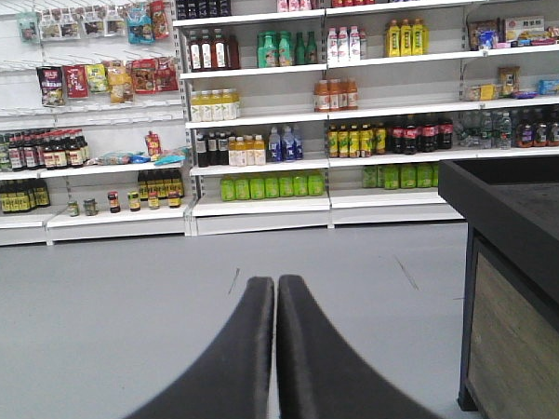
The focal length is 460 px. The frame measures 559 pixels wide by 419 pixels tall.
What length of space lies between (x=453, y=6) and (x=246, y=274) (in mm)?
1992

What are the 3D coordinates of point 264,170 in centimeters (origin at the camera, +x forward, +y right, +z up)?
(295.9, -9.8, 24.9)

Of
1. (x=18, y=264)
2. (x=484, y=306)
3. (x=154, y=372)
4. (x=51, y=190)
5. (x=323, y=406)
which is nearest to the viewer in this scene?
(x=323, y=406)

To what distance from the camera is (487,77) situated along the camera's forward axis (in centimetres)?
292.8

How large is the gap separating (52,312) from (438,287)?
1732mm

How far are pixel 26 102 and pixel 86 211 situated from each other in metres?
0.862

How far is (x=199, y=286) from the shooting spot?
2.243 meters

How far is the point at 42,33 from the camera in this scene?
290.1 cm

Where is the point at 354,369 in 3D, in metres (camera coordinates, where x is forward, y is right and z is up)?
(0.077, 0.012, -0.026)

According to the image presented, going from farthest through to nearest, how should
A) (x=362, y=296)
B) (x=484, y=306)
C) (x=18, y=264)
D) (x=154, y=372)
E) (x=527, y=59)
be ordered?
(x=527, y=59), (x=18, y=264), (x=362, y=296), (x=154, y=372), (x=484, y=306)

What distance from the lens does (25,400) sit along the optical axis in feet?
4.999

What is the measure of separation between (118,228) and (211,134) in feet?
2.733

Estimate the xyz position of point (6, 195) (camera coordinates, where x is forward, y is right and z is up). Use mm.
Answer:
(3040, -1801, 96)

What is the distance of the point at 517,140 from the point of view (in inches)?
110.18

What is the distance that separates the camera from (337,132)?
285.1 centimetres

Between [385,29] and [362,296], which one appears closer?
[362,296]

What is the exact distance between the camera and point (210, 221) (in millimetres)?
2883

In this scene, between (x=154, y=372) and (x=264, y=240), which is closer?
(x=154, y=372)

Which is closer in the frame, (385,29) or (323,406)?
(323,406)

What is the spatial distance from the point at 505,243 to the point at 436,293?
121.9cm

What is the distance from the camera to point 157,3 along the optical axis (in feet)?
9.368

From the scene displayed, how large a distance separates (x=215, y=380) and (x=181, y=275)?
2368 mm

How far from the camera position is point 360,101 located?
2983 millimetres
